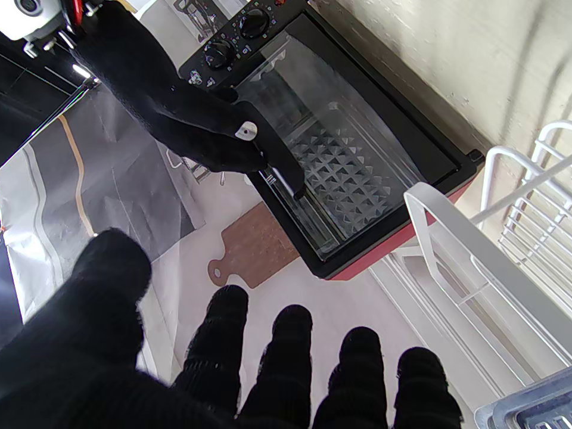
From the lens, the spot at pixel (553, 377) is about 252mm away.
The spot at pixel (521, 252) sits 363mm from the camera.
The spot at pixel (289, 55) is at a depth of 393mm.
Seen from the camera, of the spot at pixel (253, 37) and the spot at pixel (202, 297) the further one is the spot at pixel (202, 297).
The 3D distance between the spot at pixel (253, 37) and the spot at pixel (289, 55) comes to 48mm.
